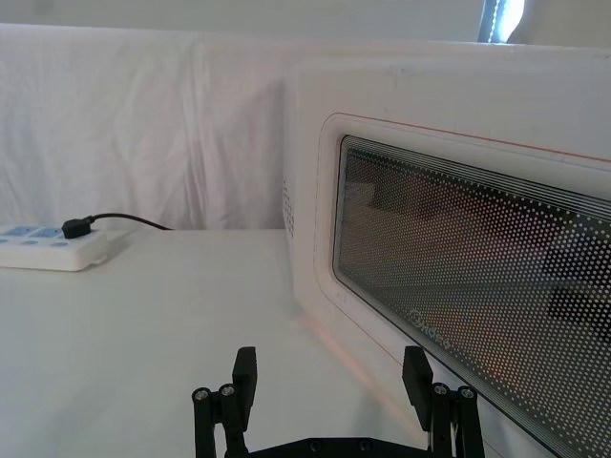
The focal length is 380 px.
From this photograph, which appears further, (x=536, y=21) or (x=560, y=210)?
(x=536, y=21)

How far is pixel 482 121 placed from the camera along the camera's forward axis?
0.591 ft

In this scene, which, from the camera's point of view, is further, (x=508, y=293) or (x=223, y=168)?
(x=223, y=168)

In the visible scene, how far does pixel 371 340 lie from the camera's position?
0.940 feet

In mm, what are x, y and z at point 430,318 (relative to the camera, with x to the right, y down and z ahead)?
(75, 55, 233)

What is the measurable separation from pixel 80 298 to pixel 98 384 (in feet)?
0.503

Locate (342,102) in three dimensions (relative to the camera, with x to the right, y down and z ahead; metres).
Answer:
(0.024, -0.092, 0.275)

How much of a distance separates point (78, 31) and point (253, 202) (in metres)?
0.376

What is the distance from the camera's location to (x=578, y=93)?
14.4 cm

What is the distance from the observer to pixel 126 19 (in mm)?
758

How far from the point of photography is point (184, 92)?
0.610 meters

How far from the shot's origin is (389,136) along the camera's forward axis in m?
0.238

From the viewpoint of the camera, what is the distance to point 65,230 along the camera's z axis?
0.493m

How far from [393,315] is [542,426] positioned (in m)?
0.106

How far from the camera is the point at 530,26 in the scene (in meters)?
0.862

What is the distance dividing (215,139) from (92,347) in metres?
0.398

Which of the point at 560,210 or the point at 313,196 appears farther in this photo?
the point at 313,196
